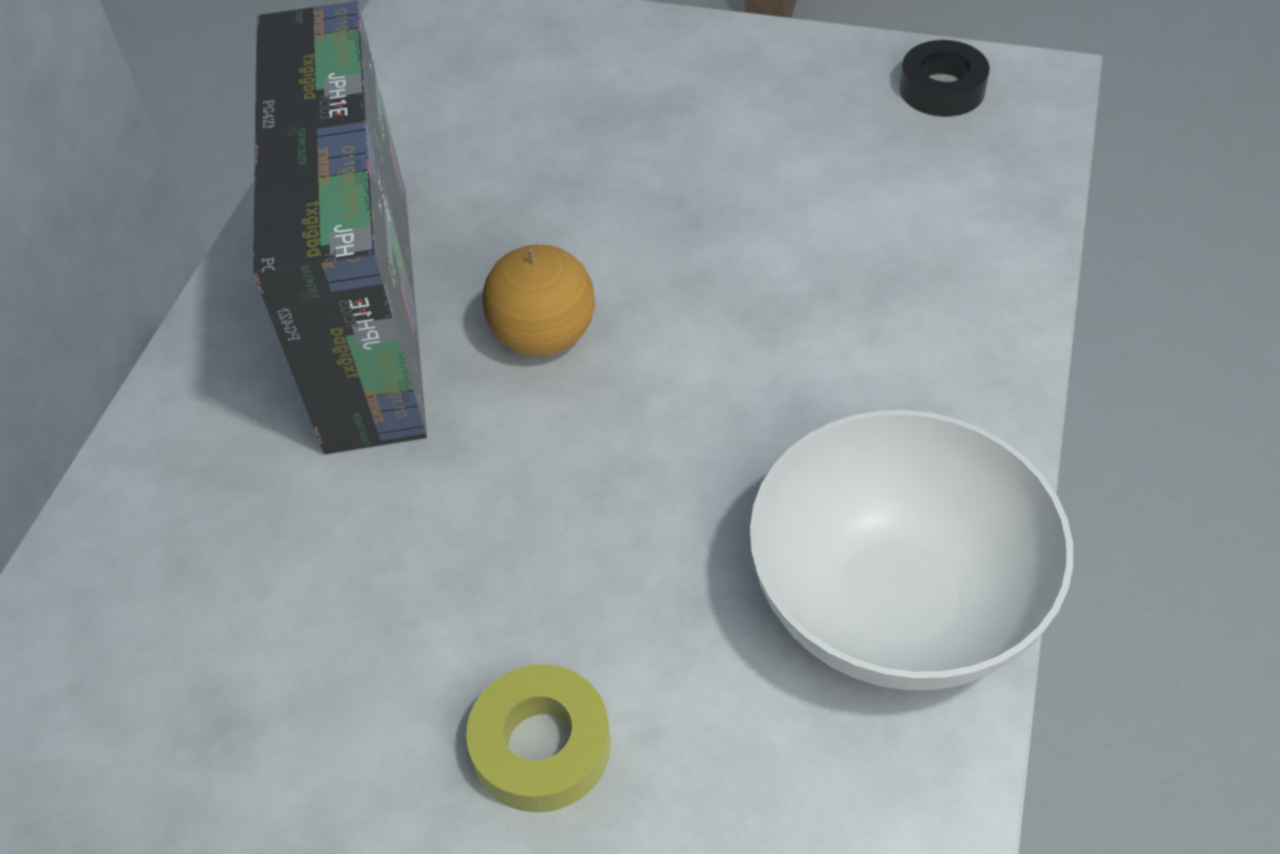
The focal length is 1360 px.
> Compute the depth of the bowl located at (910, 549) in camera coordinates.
69.2 cm.
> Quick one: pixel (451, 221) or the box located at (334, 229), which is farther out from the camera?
Pixel (451, 221).
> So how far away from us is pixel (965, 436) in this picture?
67.7 cm.
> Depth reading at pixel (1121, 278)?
174.0 cm.
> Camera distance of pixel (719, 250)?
83.5 cm.
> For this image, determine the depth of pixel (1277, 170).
184.6 cm.
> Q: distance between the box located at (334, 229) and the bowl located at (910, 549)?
32.7 cm.
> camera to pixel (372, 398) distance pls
72.2 cm.
